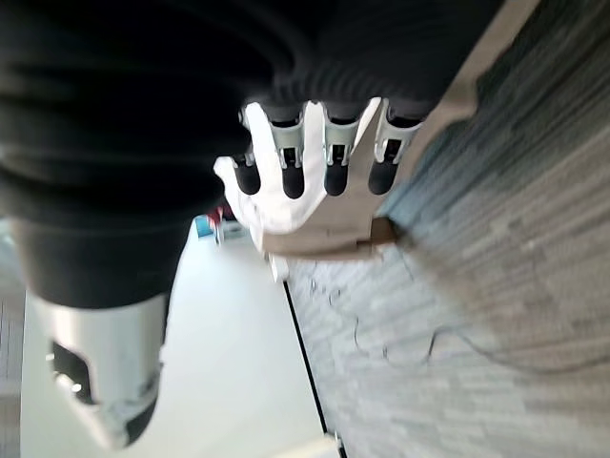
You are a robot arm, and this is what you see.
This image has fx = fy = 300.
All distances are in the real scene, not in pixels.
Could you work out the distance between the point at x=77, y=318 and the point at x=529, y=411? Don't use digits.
Forty-two inches
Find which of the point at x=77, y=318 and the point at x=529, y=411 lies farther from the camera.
The point at x=529, y=411
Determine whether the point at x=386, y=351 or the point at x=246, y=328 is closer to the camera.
The point at x=386, y=351
